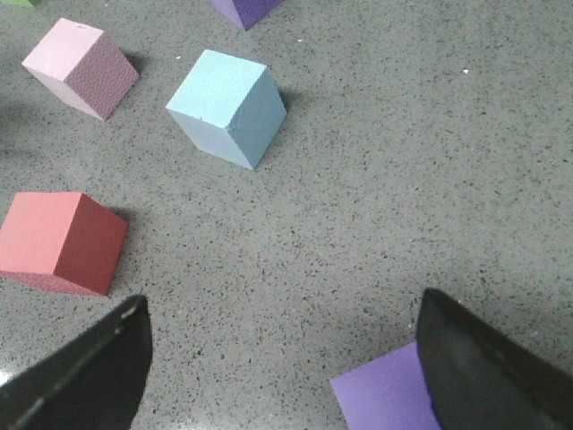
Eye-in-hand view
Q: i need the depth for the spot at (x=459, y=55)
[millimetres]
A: ~361 millimetres
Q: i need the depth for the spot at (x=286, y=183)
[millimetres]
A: ~350 millimetres
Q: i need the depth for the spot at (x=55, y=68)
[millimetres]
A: ~388 millimetres
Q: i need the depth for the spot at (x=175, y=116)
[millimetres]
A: ~341 millimetres
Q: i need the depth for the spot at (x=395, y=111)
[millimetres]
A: ~353 millimetres
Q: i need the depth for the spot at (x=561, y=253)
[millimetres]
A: ~278 millimetres
